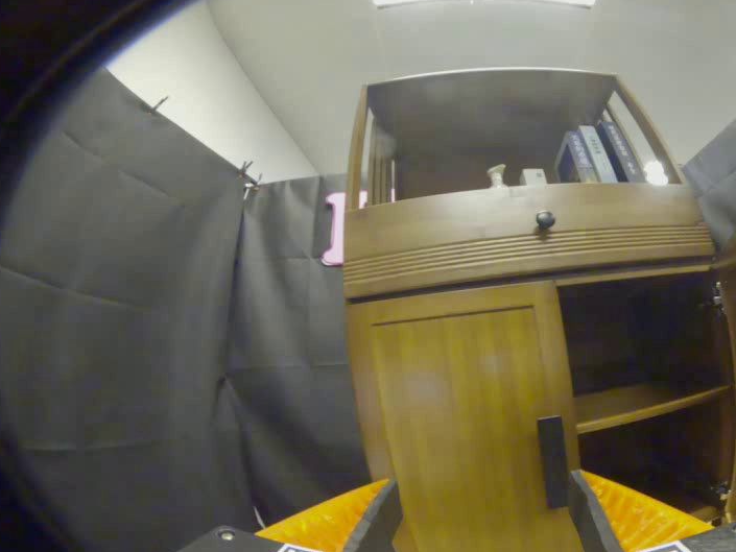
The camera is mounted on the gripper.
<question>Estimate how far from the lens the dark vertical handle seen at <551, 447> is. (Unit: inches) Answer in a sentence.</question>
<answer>In camera coordinates, the dark vertical handle seen at <551, 447> has a depth of 5.9 in.</answer>
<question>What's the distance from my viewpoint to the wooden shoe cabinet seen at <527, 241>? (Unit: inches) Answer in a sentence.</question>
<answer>Judging by eye, the wooden shoe cabinet seen at <527, 241> is 7.9 in from the camera.</answer>
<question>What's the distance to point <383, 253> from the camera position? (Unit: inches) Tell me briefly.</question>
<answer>Point <383, 253> appears at a camera distance of 8.9 in.</answer>
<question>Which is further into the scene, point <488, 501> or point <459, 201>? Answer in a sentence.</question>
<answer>In this photo, of point <488, 501> and point <459, 201>, the more distant one is point <459, 201>.</answer>
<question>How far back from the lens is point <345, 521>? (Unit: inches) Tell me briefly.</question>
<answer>The range from the camera to point <345, 521> is 3.5 in.</answer>
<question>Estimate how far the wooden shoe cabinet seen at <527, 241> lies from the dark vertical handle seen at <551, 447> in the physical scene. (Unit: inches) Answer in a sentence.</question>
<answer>The 3D distance between the dark vertical handle seen at <551, 447> and the wooden shoe cabinet seen at <527, 241> comes to 6.0 in.</answer>
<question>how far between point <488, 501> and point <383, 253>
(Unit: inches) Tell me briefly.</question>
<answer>The Euclidean distance from point <488, 501> to point <383, 253> measures 7.9 in.</answer>
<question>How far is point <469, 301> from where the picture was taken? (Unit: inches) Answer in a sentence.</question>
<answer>From the viewpoint of this photo, point <469, 301> is 7.8 in away.</answer>
